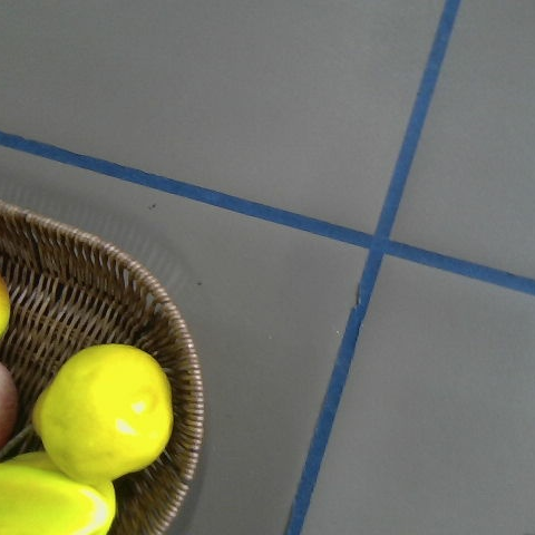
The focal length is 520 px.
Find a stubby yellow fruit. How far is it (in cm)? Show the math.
Pixel: (103, 417)
Opposite edges: (61, 367), (153, 460)
Size in the image = sqrt((153 - 61)**2 + (460 - 367)**2) = 131 px
True size ~ 7.2 cm
Depth = focal length * true size / size in the image = 520 * 7.2 / 131 = 28.6 cm
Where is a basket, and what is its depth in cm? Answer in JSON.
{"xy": [80, 294], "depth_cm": 34.6}
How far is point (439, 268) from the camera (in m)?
0.343
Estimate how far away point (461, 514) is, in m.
0.326
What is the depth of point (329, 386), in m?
0.339
